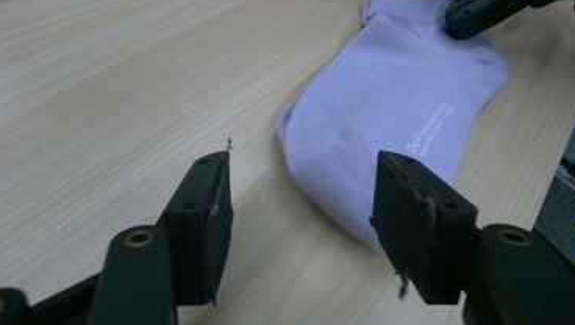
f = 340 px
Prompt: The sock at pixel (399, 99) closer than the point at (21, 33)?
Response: No.

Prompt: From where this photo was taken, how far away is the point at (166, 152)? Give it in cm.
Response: 13 centimetres.

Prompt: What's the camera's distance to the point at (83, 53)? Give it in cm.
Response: 14 centimetres.

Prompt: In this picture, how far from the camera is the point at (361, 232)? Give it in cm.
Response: 13 centimetres.

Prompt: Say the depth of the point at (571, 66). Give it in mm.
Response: 261 millimetres.

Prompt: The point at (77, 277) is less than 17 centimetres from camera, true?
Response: Yes.

